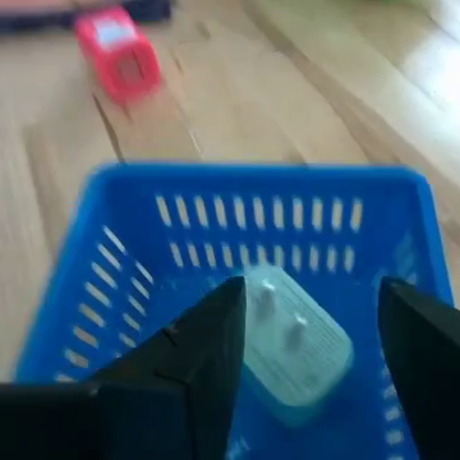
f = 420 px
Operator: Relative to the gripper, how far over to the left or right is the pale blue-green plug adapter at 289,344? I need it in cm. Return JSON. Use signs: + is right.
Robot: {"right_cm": -0.8}
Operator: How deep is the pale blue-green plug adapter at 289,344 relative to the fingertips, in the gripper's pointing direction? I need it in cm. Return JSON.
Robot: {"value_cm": 0.7}
